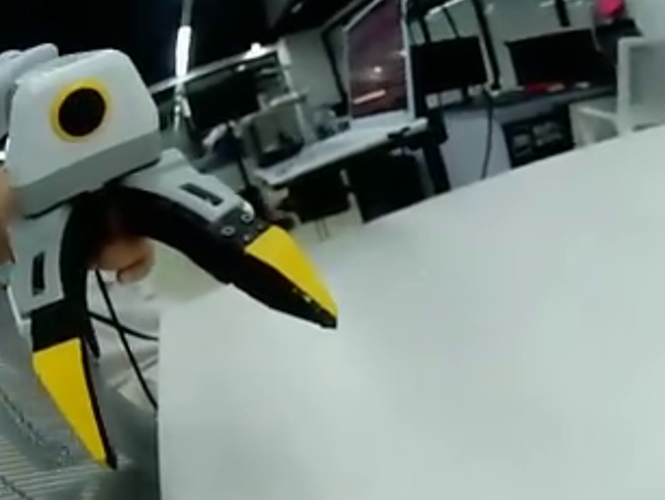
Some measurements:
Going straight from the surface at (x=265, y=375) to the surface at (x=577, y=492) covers 25 cm.
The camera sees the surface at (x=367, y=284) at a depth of 45 cm.
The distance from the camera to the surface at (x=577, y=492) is 16 cm.
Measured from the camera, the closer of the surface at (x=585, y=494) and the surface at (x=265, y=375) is the surface at (x=585, y=494).
